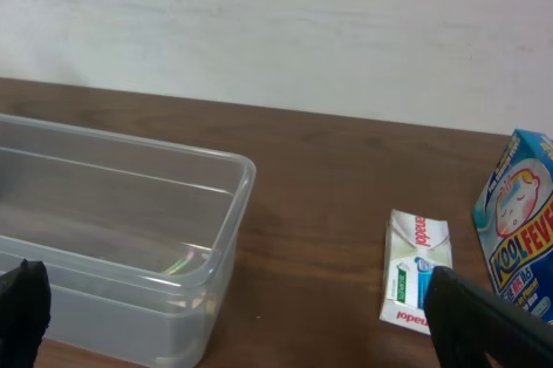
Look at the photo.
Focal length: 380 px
The container at (x=114, y=205) lies to the gripper's left.
Projected onto the approach axis, the distance from the fingertips to the container at (x=114, y=205) comes to 23 centimeters.
